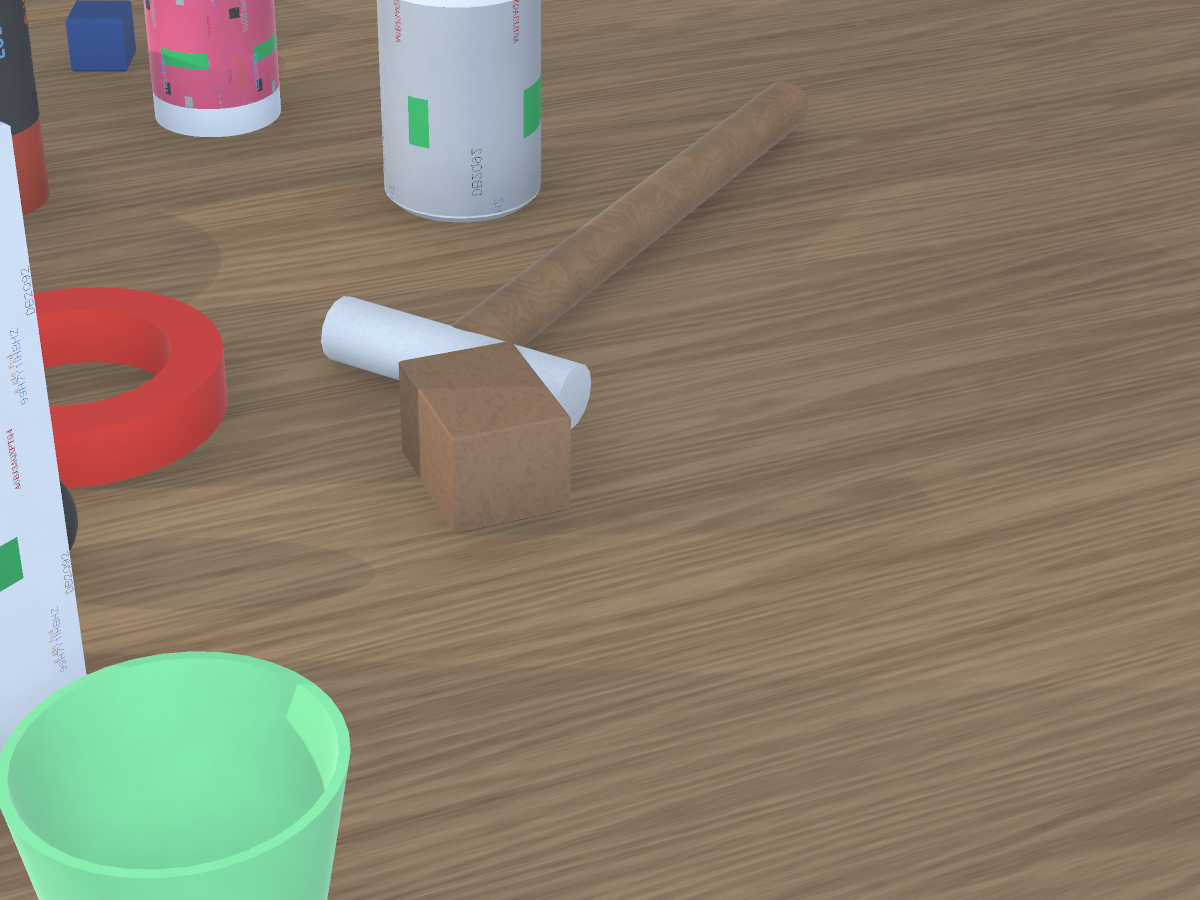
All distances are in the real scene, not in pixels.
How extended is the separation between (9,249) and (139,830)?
0.16 metres

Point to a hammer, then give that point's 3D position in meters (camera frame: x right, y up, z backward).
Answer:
(571, 261), at (-0.012, 0.080, -0.902)

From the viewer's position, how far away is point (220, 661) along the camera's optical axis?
57.4cm

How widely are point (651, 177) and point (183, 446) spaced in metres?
0.28

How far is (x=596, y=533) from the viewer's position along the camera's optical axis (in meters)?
0.77

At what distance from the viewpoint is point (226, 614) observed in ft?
2.38

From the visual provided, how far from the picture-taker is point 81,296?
86.8 cm

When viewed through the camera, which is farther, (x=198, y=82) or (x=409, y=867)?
(x=198, y=82)

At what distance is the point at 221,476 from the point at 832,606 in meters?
0.23

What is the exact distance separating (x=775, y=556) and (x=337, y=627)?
0.16 m

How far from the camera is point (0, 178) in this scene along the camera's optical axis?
22.47 inches

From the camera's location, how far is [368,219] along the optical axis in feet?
3.24

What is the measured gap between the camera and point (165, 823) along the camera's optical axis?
590 mm

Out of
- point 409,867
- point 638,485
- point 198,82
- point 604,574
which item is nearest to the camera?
point 409,867

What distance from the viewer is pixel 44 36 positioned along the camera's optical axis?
1.18m

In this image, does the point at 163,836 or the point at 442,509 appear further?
the point at 442,509

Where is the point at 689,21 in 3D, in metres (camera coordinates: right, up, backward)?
(0.051, 0.244, -1.216)

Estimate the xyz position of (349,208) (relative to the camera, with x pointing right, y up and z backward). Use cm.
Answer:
(-11.7, 11.3, -99.8)
